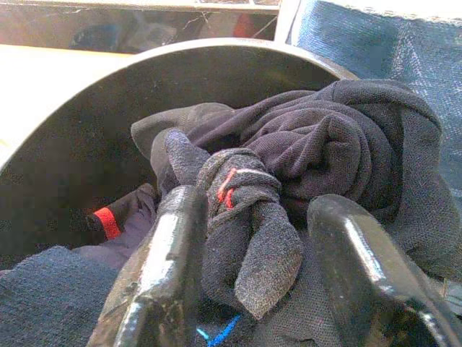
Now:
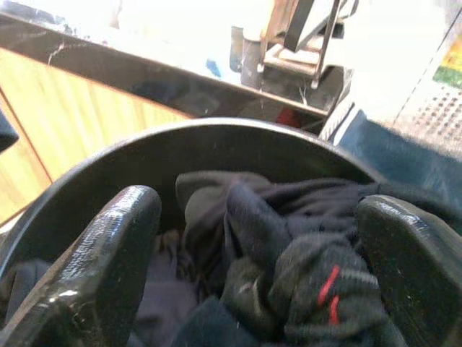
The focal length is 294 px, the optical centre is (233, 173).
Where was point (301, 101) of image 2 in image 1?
[247, 2]
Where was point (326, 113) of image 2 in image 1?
[278, 8]
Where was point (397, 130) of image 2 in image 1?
[353, 4]
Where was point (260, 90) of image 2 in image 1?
[200, 1]
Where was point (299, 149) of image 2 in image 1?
[247, 60]
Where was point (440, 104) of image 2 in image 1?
out of view
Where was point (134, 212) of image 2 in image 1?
on the gripper
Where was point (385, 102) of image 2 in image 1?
out of view
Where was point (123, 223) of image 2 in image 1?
on the gripper
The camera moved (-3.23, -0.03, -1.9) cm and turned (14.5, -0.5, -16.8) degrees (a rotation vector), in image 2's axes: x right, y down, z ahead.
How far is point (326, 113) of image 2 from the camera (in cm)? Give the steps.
Match in image 1: (278, 8)
Lens distortion: small
With the camera's turn undone = (278, 8) rotated by (-14.5, 0.5, 16.8) degrees = (308, 112)
Shift in x = 308 - 326 = -18 px
Pixels from centre = 308 - 233 = 75 px
Depth = (focal length * move right - pixels from centre * move ahead) / shift = (294 * (-3.23) - 75 * (-1.9)) / (-18) = (-949.62 - (-142.5)) / (-18) = -807.12 / (-18) = 44.8 cm
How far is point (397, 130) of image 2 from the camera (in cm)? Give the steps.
Match in image 1: (353, 4)
Lens distortion: small
With the camera's turn undone = (353, 4) rotated by (-14.5, 0.5, 16.8) degrees = (375, 128)
Shift in x = 375 - 397 = -22 px
Pixels from centre = 375 - 233 = 142 px
Depth = (focal length * move right - pixels from centre * move ahead) / shift = (294 * (-3.23) - 142 * (-1.9)) / (-22) = (-949.62 - (-269.8)) / (-22) = -679.82 / (-22) = 30.9 cm
